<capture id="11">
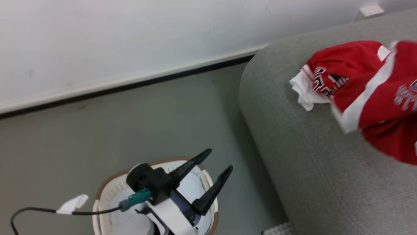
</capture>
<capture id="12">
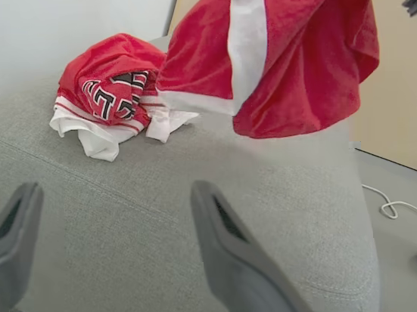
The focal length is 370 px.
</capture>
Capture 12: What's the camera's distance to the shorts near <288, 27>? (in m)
0.309

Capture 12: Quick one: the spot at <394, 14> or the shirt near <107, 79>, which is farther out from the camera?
spot at <394, 14>

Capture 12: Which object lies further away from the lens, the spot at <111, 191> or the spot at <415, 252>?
spot at <415, 252>

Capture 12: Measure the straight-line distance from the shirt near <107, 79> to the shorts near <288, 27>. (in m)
0.199

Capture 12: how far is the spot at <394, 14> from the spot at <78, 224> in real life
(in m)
1.416

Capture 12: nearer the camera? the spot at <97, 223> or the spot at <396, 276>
spot at <97, 223>

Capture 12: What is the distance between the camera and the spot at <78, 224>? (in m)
0.376

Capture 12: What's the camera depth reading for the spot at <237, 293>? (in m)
0.079

